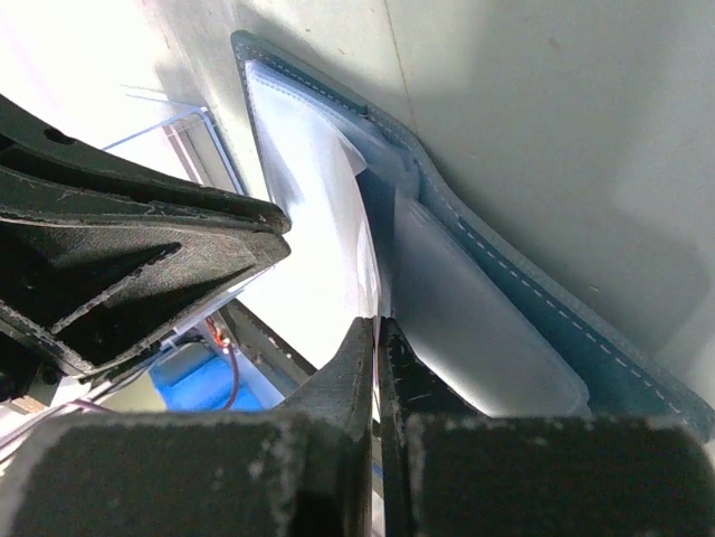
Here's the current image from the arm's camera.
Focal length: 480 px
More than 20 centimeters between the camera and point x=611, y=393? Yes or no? No.
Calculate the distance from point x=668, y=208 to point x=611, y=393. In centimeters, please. 4.6 centimeters.
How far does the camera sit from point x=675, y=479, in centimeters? 3.0 centimeters.
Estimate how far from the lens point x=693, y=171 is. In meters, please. 0.069 meters.
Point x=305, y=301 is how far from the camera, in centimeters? 26.5 centimeters.
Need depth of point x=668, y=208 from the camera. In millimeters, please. 75 millimeters.
